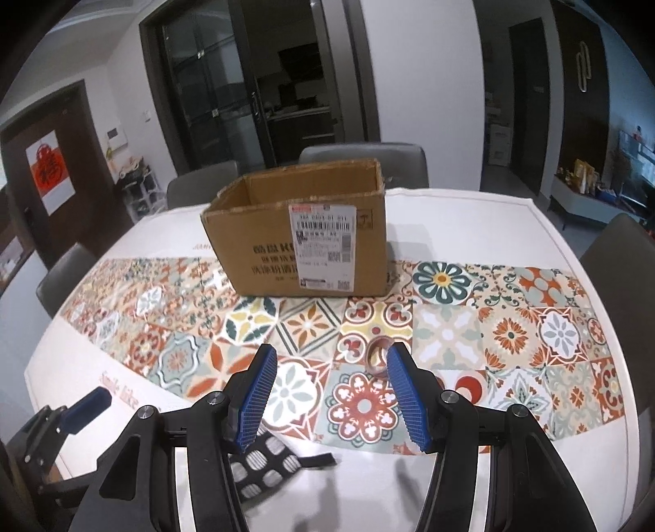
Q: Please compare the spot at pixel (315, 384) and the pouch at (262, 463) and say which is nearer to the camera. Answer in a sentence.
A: Between the spot at pixel (315, 384) and the pouch at (262, 463), the lens is nearest to the pouch at (262, 463).
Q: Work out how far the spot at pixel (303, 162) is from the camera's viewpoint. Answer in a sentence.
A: The spot at pixel (303, 162) appears at a camera distance of 66.8 cm.
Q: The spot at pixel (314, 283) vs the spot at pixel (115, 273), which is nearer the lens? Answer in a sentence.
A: Measured from the camera, the closer of the spot at pixel (314, 283) and the spot at pixel (115, 273) is the spot at pixel (314, 283).
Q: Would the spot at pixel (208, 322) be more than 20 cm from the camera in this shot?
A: yes
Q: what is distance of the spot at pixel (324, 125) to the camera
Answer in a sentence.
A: The spot at pixel (324, 125) appears at a camera distance of 283.8 cm.
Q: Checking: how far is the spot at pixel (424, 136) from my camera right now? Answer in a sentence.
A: Measured from the camera, the spot at pixel (424, 136) is 112.4 cm away.
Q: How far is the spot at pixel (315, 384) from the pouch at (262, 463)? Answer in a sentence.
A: Taking depth into account, the spot at pixel (315, 384) and the pouch at (262, 463) are 10.8 cm apart.
